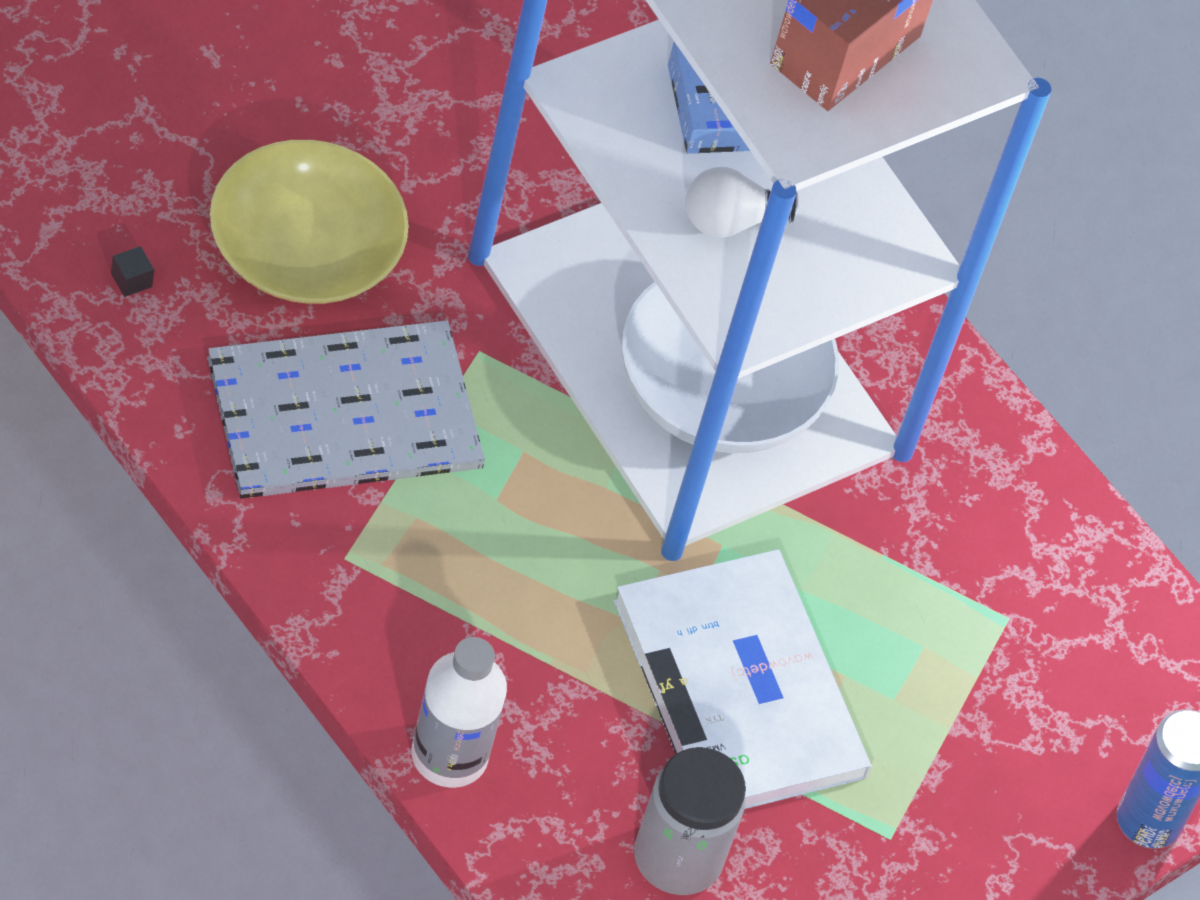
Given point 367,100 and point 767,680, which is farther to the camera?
point 367,100

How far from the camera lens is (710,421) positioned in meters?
3.523

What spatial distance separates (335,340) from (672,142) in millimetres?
339

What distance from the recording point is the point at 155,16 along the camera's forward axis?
3.909m

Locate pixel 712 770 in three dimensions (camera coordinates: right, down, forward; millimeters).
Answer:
(84, 239, 3456)

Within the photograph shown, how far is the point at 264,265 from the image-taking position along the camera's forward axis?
378.2 centimetres

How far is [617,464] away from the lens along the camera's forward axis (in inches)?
146.76

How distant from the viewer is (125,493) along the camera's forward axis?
473.6 cm

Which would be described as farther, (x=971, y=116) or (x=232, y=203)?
(x=232, y=203)

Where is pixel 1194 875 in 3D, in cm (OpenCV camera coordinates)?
(59.9, 42.9, 468.0)

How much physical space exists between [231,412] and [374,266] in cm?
18.7

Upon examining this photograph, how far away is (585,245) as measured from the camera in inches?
150.99

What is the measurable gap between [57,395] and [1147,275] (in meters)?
1.203

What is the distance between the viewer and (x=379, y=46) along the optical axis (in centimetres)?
392.7

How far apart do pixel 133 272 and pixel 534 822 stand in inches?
22.41

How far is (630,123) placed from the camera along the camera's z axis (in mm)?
3604

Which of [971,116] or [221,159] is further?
[221,159]
